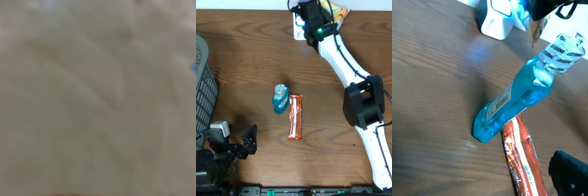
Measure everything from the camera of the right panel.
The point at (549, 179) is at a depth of 306 mm.
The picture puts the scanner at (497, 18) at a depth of 475 mm.
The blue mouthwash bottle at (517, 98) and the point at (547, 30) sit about 602 mm from each other.
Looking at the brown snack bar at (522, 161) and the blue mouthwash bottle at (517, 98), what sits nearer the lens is the blue mouthwash bottle.
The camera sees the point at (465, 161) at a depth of 239 mm.
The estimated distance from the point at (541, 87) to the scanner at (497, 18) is 338 mm.
